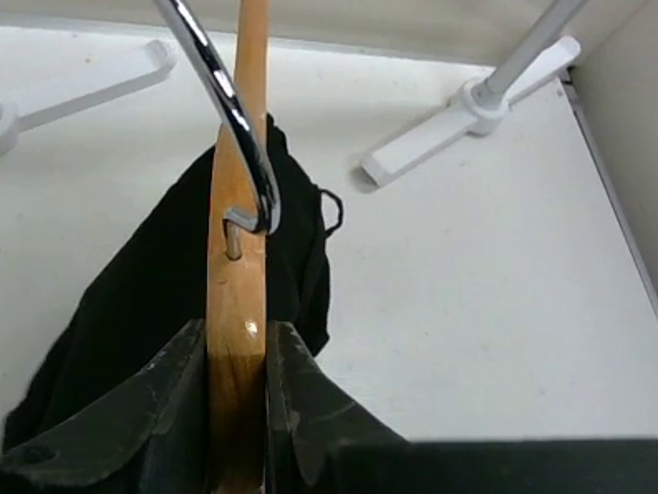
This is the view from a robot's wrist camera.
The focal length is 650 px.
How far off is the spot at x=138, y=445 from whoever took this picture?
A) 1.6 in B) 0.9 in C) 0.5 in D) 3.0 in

D

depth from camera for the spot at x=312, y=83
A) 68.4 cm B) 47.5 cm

A

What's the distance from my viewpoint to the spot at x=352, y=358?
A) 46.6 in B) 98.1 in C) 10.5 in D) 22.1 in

D

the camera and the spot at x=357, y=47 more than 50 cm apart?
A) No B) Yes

B

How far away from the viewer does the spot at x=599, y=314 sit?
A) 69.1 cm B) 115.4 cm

A

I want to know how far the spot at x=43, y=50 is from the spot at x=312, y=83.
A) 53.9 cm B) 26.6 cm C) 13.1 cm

B

